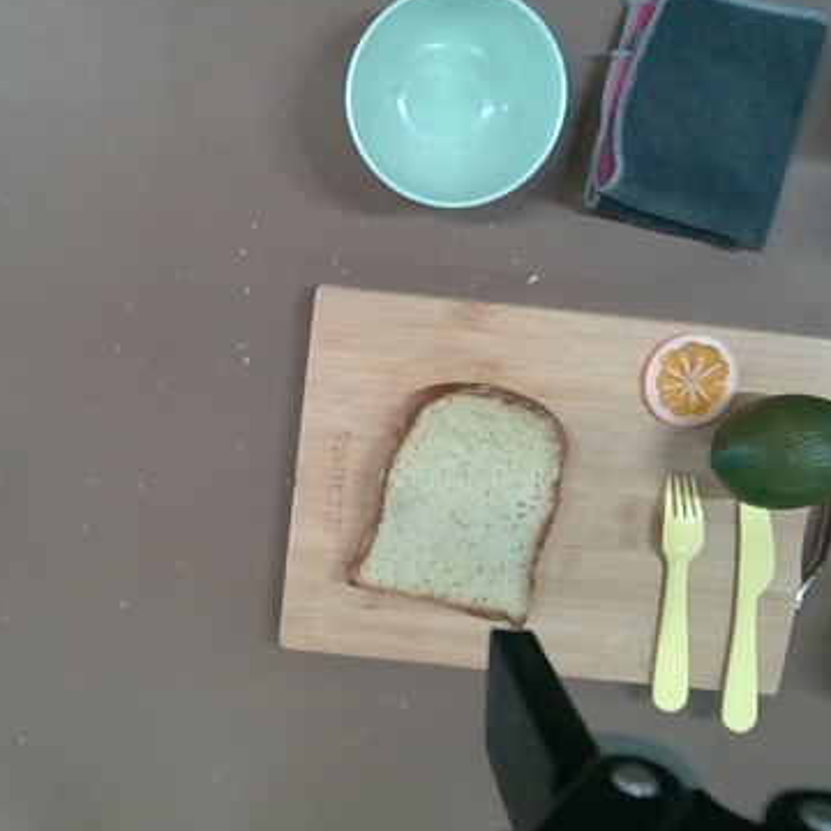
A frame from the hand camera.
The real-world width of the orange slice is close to 57 mm.
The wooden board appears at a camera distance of 546 mm.
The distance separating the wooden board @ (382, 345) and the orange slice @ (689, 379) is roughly 187 mm.
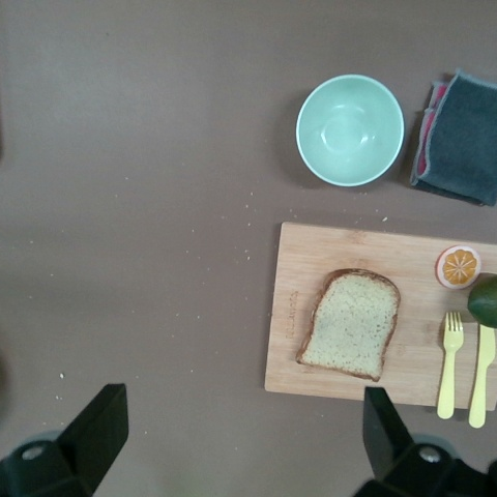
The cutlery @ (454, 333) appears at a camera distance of 525 mm.
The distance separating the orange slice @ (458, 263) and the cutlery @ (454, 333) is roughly 94 mm.
